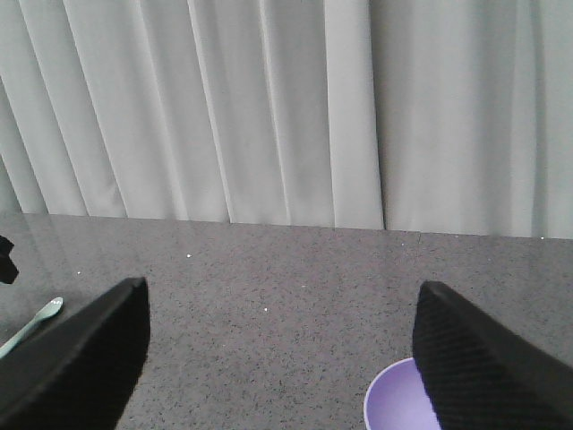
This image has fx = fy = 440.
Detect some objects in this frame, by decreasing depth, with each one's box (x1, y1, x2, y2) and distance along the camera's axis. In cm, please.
1. mint green spoon: [0, 297, 64, 359]; 70.9 cm
2. purple bowl: [363, 358, 440, 430]; 42.7 cm

